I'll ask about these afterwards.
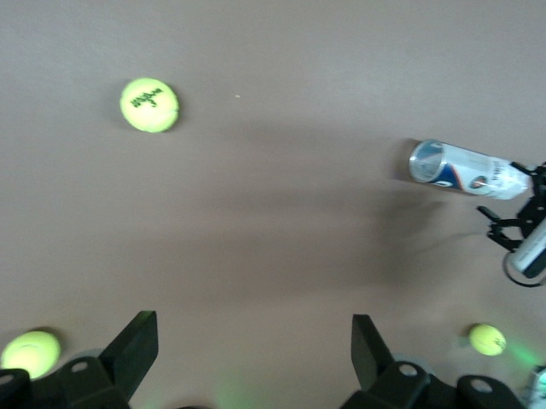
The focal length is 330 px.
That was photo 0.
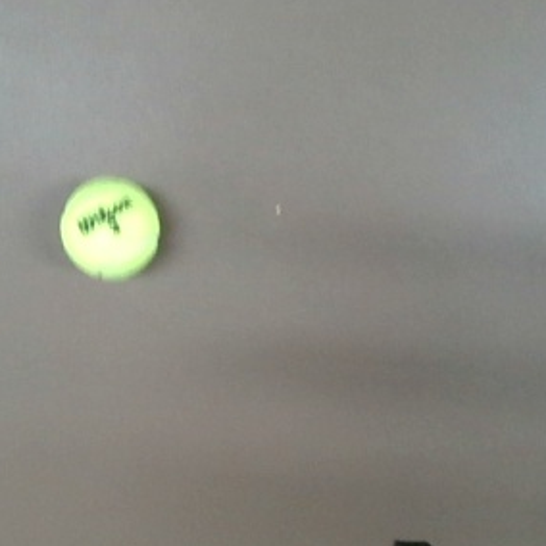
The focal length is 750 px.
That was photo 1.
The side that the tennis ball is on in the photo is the left.
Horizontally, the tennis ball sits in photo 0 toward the left.
